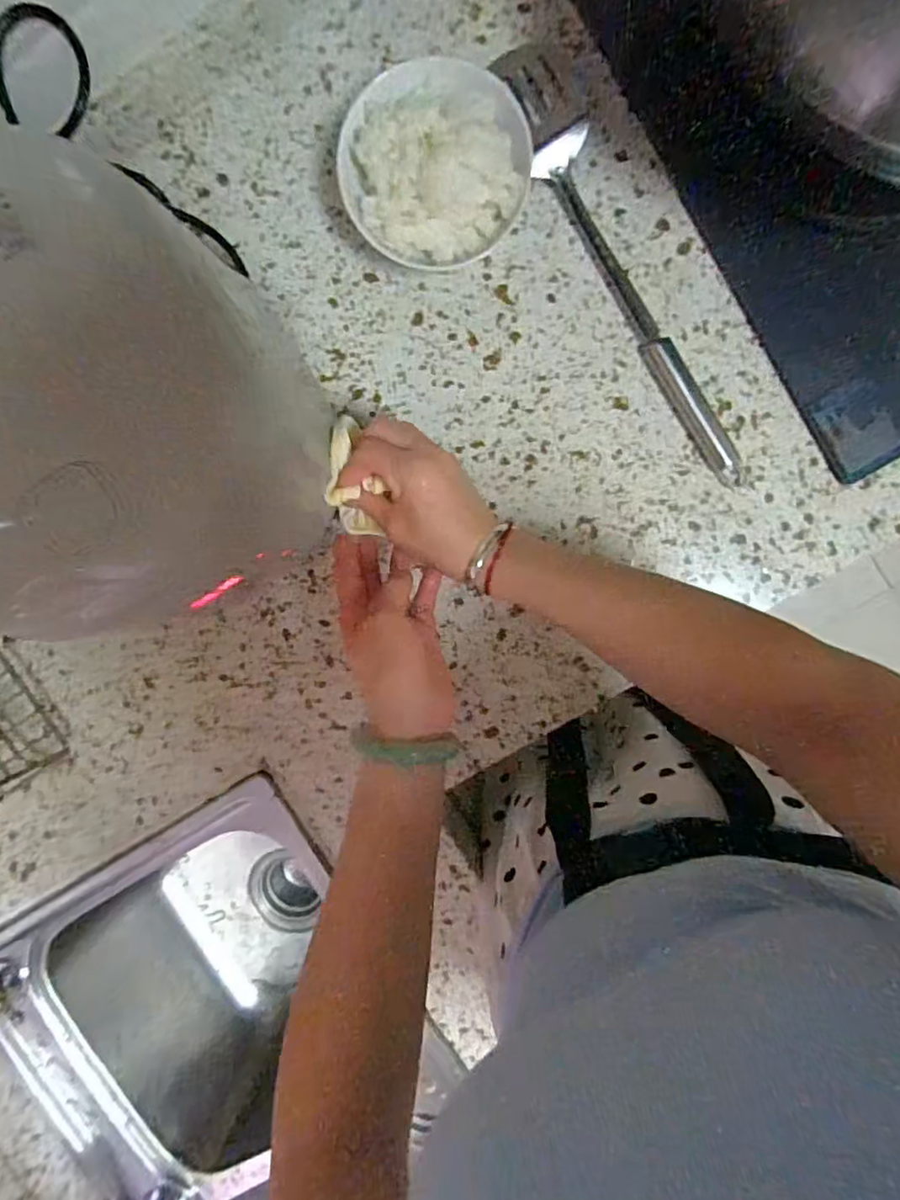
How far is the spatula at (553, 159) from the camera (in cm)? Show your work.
Opposite edges: (536, 44), (726, 485)
Physical span ≈ 36.0 cm
Span in the image = √((726 − 536)² + (485 − 44)²) = 480 px
Focal length ≈ 610 px
Distance from the camera = focal length × physical span ÷ span in the image = 610 × 36.0 ÷ 480 = 45.8 cm
